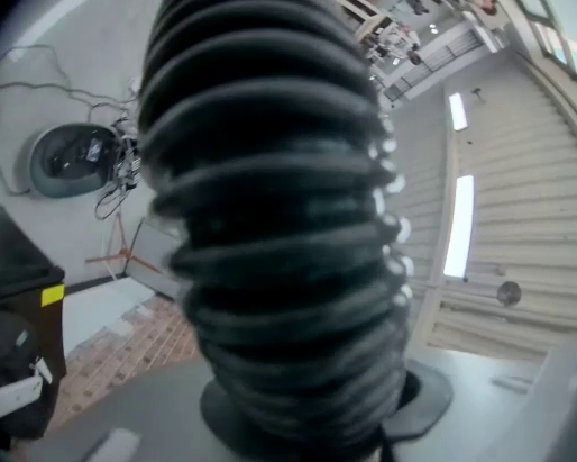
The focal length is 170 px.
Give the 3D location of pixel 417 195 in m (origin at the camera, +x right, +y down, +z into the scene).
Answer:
(2.061, -0.649, 2.290)

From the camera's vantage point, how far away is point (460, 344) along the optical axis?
0.847 m

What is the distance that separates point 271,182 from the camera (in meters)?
0.071

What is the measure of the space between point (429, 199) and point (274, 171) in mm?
2893

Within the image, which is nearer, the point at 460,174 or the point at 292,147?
the point at 292,147

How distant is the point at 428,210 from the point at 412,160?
142.2 cm

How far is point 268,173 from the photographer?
0.240ft

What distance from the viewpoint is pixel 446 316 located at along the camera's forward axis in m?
1.131

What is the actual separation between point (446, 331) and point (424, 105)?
500.8cm

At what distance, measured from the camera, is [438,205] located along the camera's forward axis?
71.82 inches

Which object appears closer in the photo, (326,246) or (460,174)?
(326,246)

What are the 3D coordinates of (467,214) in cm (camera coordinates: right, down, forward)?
(170.4, -22.3, 110.9)

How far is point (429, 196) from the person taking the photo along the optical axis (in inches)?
80.26

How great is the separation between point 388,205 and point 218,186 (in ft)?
11.243

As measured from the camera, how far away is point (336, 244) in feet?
0.203

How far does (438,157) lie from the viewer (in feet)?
6.936

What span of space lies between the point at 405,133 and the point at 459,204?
3.188 metres

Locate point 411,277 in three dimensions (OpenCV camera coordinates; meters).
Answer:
(1.571, 0.575, 1.778)

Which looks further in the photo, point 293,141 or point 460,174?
point 460,174

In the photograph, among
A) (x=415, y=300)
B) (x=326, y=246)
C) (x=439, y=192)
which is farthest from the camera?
(x=439, y=192)

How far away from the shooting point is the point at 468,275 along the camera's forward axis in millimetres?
1092

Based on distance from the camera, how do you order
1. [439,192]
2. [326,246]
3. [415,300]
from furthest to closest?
[439,192] > [415,300] > [326,246]
